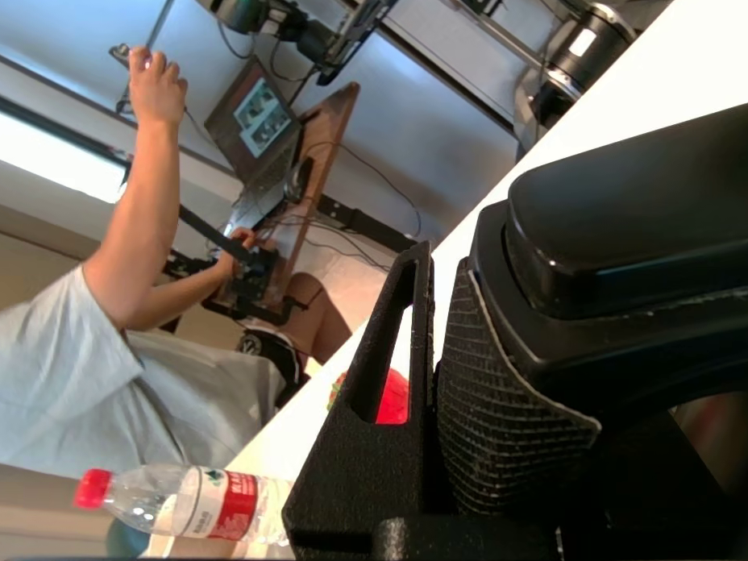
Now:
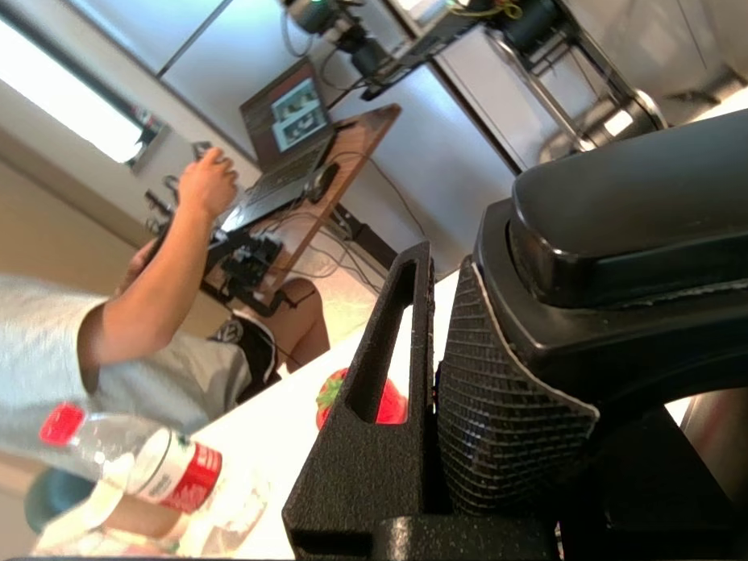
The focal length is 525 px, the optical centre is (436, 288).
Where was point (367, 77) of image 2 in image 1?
[318, 62]
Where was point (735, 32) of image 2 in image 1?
out of view
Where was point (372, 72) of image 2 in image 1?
[322, 54]
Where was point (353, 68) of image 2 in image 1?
[302, 56]
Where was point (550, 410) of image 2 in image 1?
on the gripper
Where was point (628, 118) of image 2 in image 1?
[591, 34]
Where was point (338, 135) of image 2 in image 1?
[305, 127]
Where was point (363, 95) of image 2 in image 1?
[319, 81]
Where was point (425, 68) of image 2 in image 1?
[375, 35]
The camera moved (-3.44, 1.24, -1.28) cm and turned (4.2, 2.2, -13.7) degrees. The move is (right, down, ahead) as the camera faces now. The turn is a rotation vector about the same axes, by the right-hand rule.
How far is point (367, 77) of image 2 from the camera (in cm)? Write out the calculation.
In image 1: (318, 62)
Lens distortion: small
With the camera's turn undone = (318, 62) rotated by (-4.2, -2.2, 13.7) degrees = (352, 81)
Disparity in x = 352 - 367 = -15 px
Pixels from centre = 352 - 436 = -84 px
Depth = (focal length × move right - pixels from centre × move ahead) / disparity = (525 × (-3.44) - (-84) × (-1.28)) / (-15) = (-1806 - 107.52) / (-15) = -1913.52 / (-15) = 127.6 cm
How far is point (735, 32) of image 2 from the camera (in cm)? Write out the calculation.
In image 1: out of view, so can't triangulate
Depth by eye ≈ 125.6 cm
